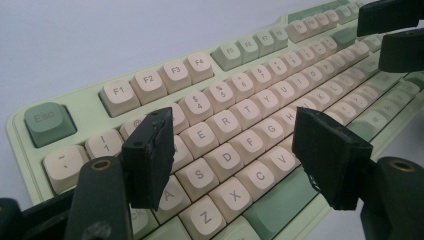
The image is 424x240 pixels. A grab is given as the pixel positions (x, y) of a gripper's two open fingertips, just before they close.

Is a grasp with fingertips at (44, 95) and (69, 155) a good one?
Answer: No

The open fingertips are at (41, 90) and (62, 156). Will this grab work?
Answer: No

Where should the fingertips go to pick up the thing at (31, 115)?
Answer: [[6, 150], [87, 104]]

